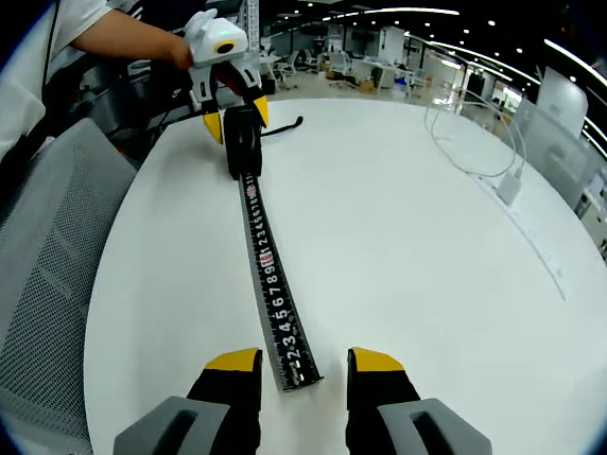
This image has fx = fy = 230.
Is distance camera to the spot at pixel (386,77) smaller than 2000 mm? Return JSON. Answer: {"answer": false}
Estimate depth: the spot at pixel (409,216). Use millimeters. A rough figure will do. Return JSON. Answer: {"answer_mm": 238}
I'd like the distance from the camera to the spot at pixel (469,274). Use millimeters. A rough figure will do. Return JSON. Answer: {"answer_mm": 184}
